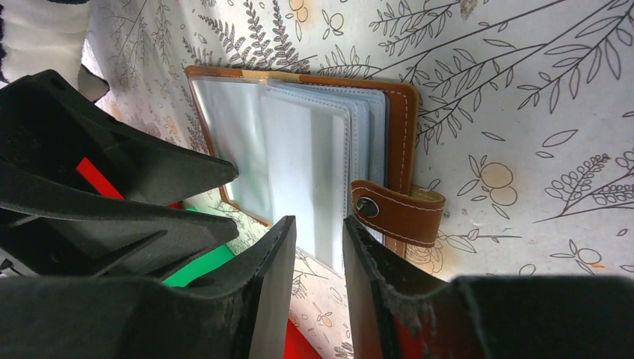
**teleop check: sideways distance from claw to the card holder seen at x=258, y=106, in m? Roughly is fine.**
0.03 metres left.

